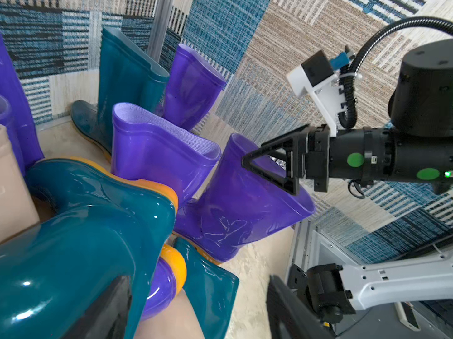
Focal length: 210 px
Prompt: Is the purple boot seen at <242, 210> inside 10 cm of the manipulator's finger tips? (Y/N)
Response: N

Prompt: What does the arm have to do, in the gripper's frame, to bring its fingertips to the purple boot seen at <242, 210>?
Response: 7.6 cm right, then 14.6 cm down, then 24.3 cm forward

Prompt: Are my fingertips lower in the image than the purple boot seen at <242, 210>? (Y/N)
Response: Y

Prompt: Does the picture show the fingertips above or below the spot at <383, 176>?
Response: below

